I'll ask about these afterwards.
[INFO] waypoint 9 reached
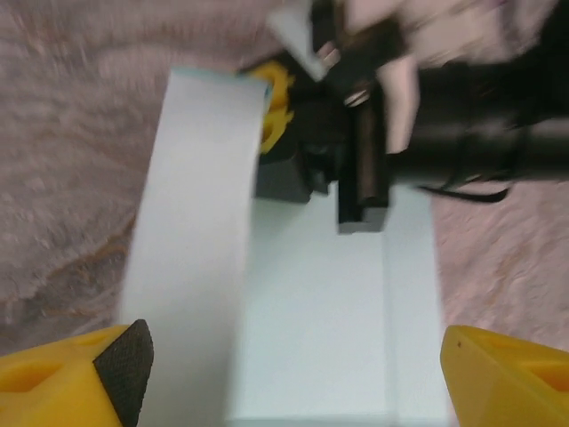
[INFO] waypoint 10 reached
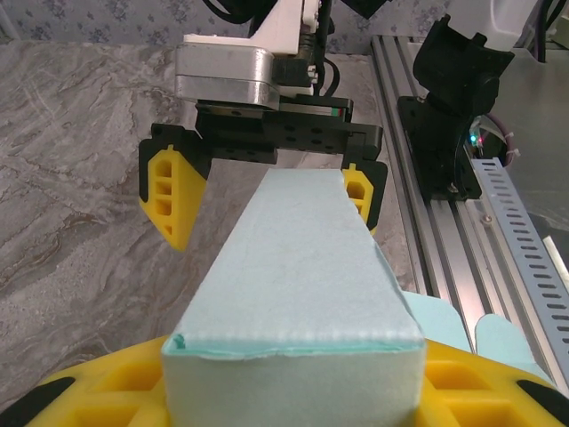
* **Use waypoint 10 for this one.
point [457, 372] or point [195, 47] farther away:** point [195, 47]
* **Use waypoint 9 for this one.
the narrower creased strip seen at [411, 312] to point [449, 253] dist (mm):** 60
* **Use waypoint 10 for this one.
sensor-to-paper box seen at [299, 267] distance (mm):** 74
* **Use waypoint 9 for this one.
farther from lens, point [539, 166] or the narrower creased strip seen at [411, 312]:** narrower creased strip seen at [411, 312]
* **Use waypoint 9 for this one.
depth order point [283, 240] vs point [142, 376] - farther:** point [283, 240]
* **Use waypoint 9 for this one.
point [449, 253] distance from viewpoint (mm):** 270
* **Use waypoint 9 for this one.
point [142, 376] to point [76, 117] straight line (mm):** 203
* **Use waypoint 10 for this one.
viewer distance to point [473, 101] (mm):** 360
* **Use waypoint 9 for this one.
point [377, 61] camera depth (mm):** 97
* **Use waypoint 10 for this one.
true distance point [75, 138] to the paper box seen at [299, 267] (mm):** 492
